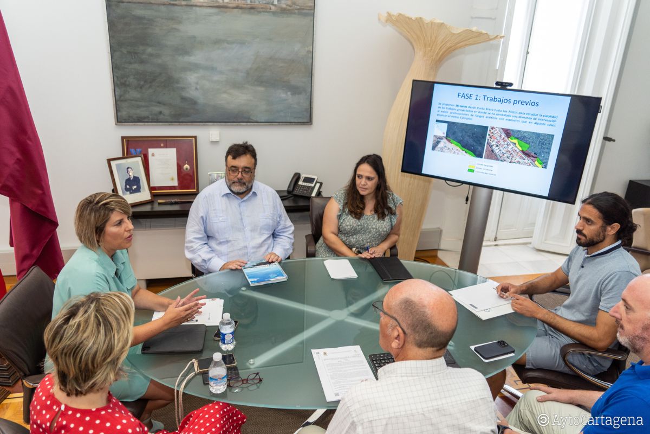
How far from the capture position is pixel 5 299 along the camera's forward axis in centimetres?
183

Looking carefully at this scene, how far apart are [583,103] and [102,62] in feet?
11.2

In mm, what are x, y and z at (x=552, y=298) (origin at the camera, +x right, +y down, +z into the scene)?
(2018, 719, 4043)

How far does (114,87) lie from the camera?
3510 mm

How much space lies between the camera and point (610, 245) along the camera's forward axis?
88.6 inches

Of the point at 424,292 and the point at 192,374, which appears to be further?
the point at 192,374

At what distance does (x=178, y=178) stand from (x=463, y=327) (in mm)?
2636

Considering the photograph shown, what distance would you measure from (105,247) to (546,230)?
175 inches

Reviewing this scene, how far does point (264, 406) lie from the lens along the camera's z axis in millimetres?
1621

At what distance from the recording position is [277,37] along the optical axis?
144 inches

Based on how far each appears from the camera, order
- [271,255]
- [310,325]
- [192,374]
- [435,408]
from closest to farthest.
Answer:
[435,408]
[192,374]
[310,325]
[271,255]

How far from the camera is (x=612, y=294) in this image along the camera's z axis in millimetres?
2113

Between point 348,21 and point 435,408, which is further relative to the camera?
point 348,21

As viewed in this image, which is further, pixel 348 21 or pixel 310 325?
pixel 348 21

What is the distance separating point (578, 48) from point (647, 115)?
106 centimetres

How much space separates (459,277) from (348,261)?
656 millimetres

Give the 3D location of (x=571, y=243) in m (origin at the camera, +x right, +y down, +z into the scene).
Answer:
(2.64, 0.29, 4.88)

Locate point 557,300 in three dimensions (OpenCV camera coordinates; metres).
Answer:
(2.04, 0.73, 3.98)

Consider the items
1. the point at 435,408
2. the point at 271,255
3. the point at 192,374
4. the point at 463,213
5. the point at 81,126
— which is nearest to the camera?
the point at 435,408

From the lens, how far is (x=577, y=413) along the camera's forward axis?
1.91 metres

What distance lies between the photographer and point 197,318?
2.08 meters

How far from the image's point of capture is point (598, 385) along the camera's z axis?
2115 millimetres

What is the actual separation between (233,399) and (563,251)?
4416 mm
